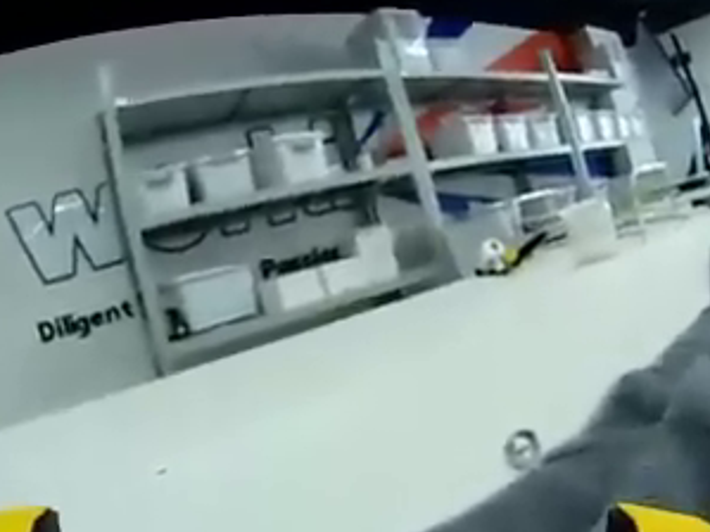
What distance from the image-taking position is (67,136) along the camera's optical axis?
2.368 metres

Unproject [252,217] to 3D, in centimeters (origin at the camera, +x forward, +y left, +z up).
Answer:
(283.4, 58.2, 28.2)

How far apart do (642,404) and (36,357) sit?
2.661 metres

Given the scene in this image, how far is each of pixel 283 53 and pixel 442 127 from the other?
1128mm

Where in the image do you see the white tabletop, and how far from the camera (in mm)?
[274, 440], 438 mm

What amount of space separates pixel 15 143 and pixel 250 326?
165.4 centimetres

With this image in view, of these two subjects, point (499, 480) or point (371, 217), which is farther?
point (371, 217)

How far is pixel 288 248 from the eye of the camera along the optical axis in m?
2.924

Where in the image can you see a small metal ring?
(521, 442)

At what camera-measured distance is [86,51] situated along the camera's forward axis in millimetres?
2445

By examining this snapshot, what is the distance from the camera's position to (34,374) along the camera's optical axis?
2.169 meters

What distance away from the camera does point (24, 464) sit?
20.15 inches

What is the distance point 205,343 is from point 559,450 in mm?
2026

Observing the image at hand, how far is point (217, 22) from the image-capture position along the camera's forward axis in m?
2.859

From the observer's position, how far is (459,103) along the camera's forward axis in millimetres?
3658

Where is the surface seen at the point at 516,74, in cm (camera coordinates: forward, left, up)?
(324.1, -114.1, 135.0)

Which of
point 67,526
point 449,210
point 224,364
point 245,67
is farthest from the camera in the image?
point 449,210

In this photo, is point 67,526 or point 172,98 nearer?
point 67,526

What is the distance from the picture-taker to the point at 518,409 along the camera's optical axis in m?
0.362
